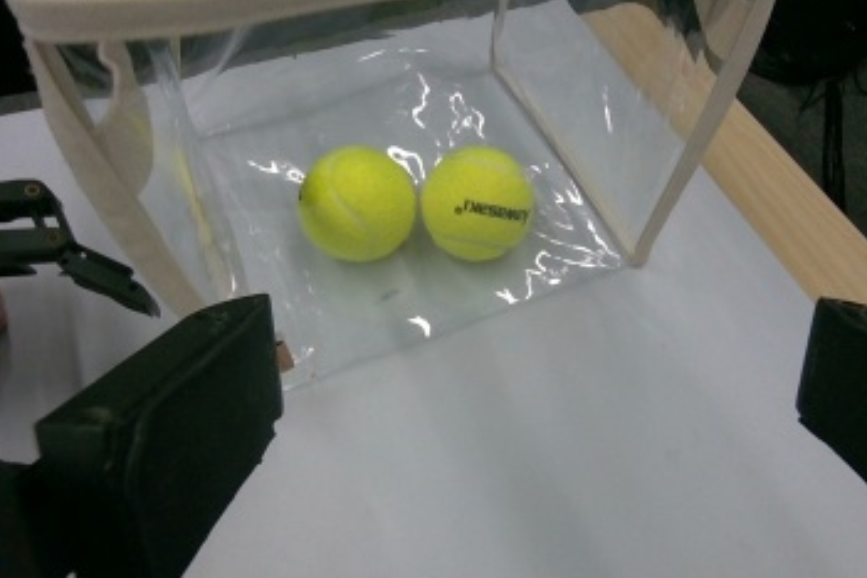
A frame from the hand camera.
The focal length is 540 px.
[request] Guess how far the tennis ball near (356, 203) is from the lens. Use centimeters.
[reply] 28.5 centimeters
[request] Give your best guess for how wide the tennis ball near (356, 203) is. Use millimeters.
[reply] 63 millimeters
